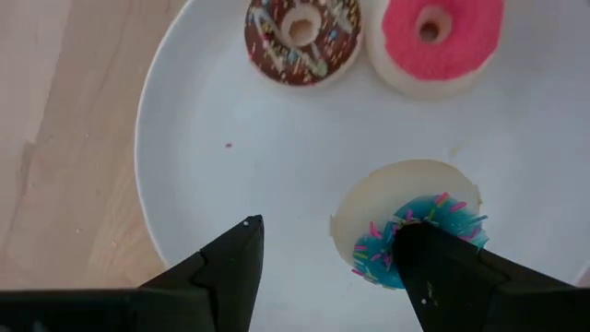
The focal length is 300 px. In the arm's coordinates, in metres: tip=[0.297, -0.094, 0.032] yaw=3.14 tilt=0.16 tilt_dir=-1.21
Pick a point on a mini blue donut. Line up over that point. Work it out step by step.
Mini blue donut: pixel (437, 210)
Spot straight below the gripper: (322, 192)
Gap right in the image ≈ 0.034 m
Gap up in the image ≈ 0.009 m (measured parallel to the ground, though from here the point appears below the landing spot)
Image right, in the arm's axes = (cos(yaw), sin(yaw)) = (cos(3.14), sin(3.14)) = (-1.000, 0.002)
Image up, in the arm's axes = (-sin(yaw), cos(yaw)) = (-0.002, -1.000)
Move = gap right × image right + gap up × image up = 0.034 × (-1.000, 0.002) + 0.009 × (-0.002, -1.000) = (-0.034, -0.009) m
Target = tip + move = (0.297, -0.094) + (-0.034, -0.009) = (0.263, -0.103) m
Distance to move = √((-0.034)² + (-0.009)²) = 0.035 m
Lined up to begin with (within 0.02 m)? 0.035 ≥ 0.02, so no
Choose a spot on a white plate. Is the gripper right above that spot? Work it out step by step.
White plate: pixel (312, 137)
Spot straight below the gripper: (322, 192)
Gap right in the image ≈ -0.005 m
Gap up in the image ≈ 0.026 m
Image right, in the arm's axes = (cos(yaw), sin(yaw)) = (cos(3.14), sin(3.14)) = (-1.000, 0.002)
Image up, in the arm's axes = (-sin(yaw), cos(yaw)) = (-0.002, -1.000)
Move = gap right × image right + gap up × image up = -0.005 × (-1.000, 0.002) + 0.026 × (-0.002, -1.000) = (0.005, -0.026) m
Target = tip + move = (0.297, -0.094) + (0.005, -0.026) = (0.302, -0.120) m
Distance to move = √(0.005² + (-0.026)²) = 0.026 m
Lined up (within 0.02 m)? 0.026 ≥ 0.02, so no
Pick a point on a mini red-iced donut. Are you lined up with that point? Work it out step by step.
Mini red-iced donut: pixel (433, 38)
Spot straight below the gripper: (322, 192)
Gap right in the image ≈ 0.042 m
Gap up in the image ≈ 0.066 m
Image right, in the arm's axes = (cos(yaw), sin(yaw)) = (cos(3.14), sin(3.14)) = (-1.000, 0.002)
Image up, in the arm's axes = (-sin(yaw), cos(yaw)) = (-0.002, -1.000)
Move = gap right × image right + gap up × image up = 0.042 × (-1.000, 0.002) + 0.066 × (-0.002, -1.000) = (-0.042, -0.066) m
Target = tip + move = (0.297, -0.094) + (-0.042, -0.066) = (0.255, -0.160) m
Distance to move = √((-0.042)² + (-0.066)²) = 0.078 m
Lined up (within 0.02 m)? 0.078 ≥ 0.02, so no
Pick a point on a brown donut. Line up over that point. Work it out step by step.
Brown donut: pixel (298, 61)
Spot straight below the gripper: (322, 192)
Gap right in the image ≈ -0.010 m
Gap up in the image ≈ 0.058 m
Image right, in the arm's axes = (cos(yaw), sin(yaw)) = (cos(3.14), sin(3.14)) = (-1.000, 0.002)
Image up, in the arm's axes = (-sin(yaw), cos(yaw)) = (-0.002, -1.000)
Move = gap right × image right + gap up × image up = -0.010 × (-1.000, 0.002) + 0.058 × (-0.002, -1.000) = (0.010, -0.058) m
Target = tip + move = (0.297, -0.094) + (0.010, -0.058) = (0.307, -0.152) m
Distance to move = √(0.010² + (-0.058)²) = 0.059 m
Lined up to begin with (within 0.02 m)? 0.059 ≥ 0.02, so no
